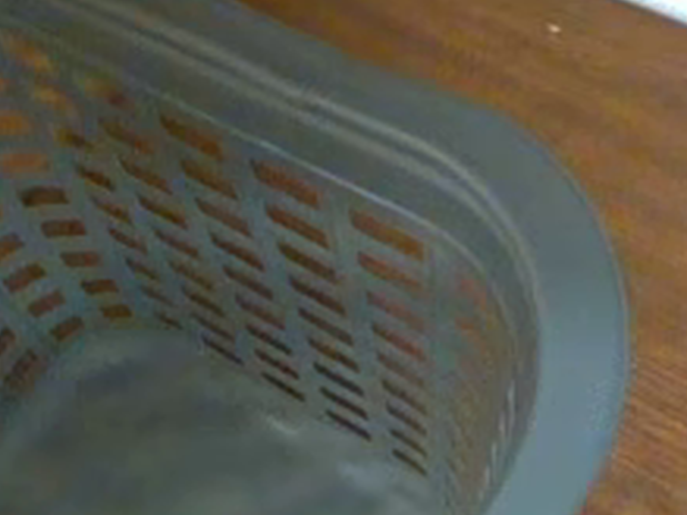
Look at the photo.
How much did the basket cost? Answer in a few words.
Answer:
Can't tell from the photo.
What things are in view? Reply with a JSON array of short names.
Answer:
["grey plastic basket", "brown wooden surface", "white patch at the top right edge"]
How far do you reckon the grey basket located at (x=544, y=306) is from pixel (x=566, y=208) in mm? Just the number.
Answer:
24
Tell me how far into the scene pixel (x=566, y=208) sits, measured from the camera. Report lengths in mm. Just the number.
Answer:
221
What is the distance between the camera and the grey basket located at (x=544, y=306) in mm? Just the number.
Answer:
212
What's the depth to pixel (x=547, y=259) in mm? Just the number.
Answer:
217
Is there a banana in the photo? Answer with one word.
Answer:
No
